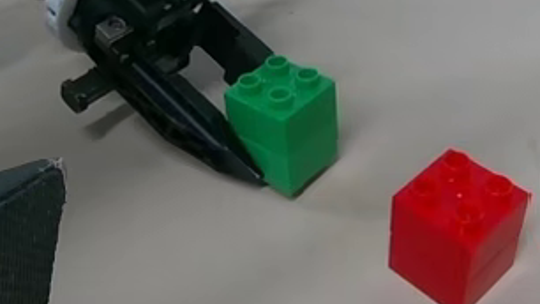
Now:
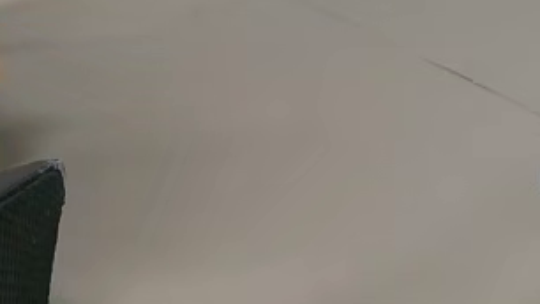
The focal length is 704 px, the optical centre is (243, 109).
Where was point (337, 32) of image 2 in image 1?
out of view
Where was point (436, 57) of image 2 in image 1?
out of view
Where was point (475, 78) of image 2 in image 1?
out of view
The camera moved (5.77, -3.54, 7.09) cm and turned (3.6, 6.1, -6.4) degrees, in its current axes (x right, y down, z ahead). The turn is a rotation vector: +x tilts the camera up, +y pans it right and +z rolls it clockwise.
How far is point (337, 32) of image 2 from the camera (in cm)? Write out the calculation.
In image 1: out of view, so can't triangulate
Estimated depth ≈ 38.3 cm
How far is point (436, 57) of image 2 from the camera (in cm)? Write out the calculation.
In image 1: out of view, so can't triangulate
Estimated depth ≈ 36.8 cm
